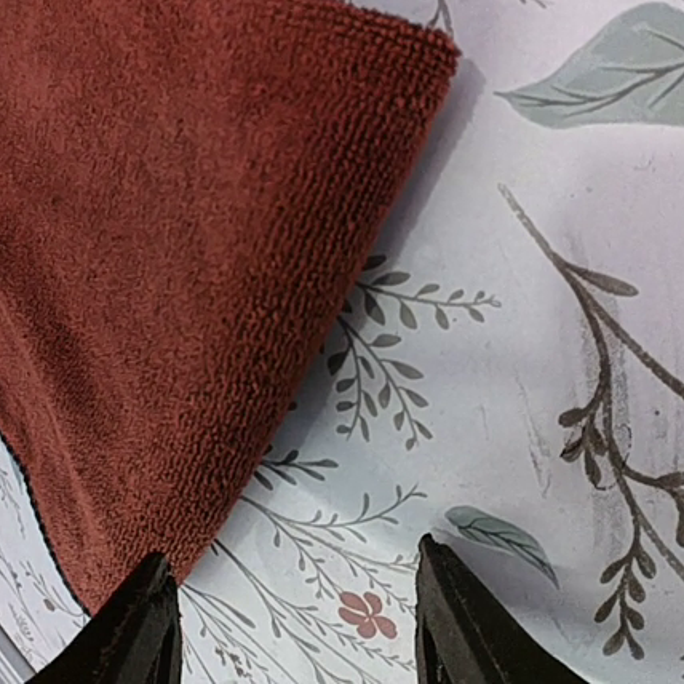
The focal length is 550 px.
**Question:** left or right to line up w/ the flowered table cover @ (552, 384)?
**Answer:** Right.

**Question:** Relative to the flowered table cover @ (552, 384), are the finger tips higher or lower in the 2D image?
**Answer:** Lower.

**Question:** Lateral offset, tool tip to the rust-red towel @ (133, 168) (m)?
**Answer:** Left: 0.034m.

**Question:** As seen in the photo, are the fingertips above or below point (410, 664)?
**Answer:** Above.

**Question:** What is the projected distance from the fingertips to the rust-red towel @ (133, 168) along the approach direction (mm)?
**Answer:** About 50mm.

